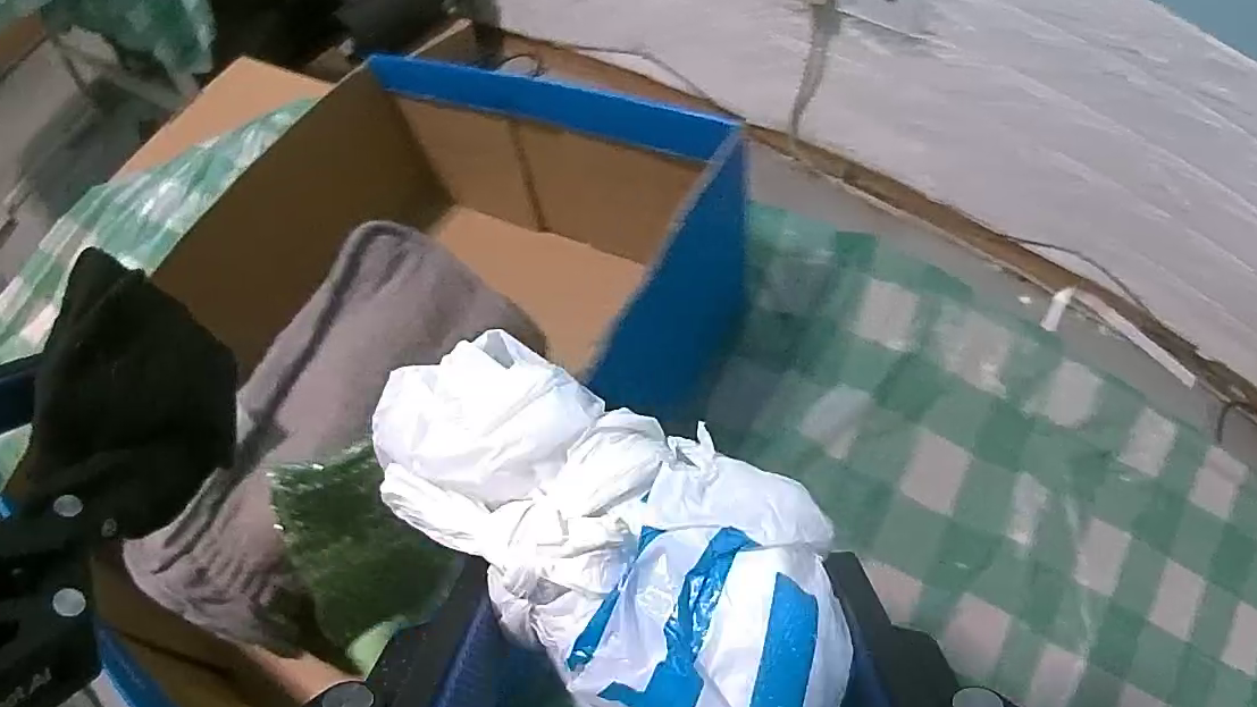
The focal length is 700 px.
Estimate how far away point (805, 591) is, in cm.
9.1
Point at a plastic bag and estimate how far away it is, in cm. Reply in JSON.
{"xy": [663, 569], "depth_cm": 9.2}
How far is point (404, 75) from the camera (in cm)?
32.6
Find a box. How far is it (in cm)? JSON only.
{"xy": [600, 204], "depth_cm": 34.3}
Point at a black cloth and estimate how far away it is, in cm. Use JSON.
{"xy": [133, 424], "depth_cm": 12.9}
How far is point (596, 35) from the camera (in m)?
0.962
